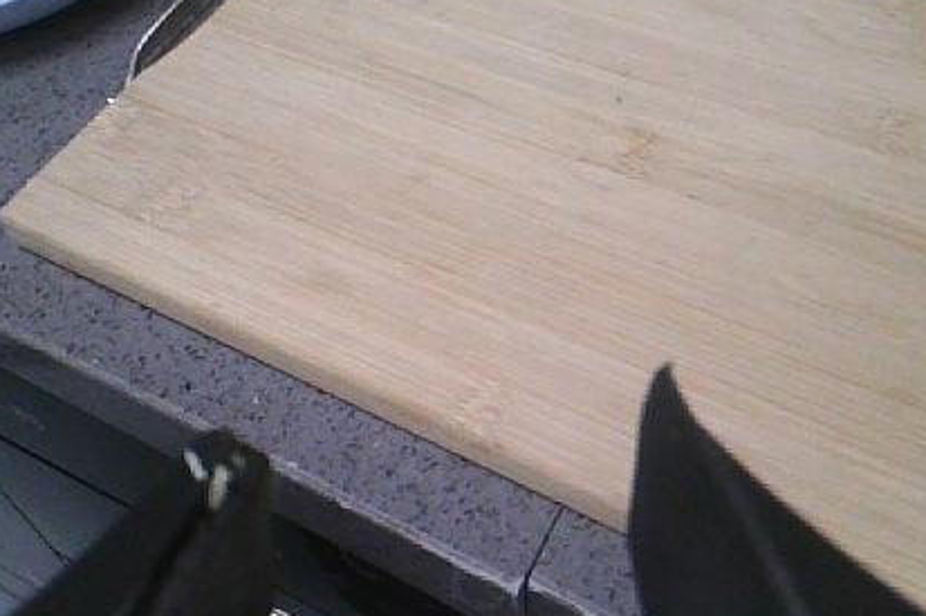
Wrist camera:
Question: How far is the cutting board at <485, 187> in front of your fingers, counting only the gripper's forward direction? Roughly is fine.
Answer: The cutting board at <485, 187>: 0.25 m.

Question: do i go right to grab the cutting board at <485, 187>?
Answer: Yes

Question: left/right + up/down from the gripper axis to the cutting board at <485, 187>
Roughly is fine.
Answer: You'd move 0.02 m right and 0.06 m down.

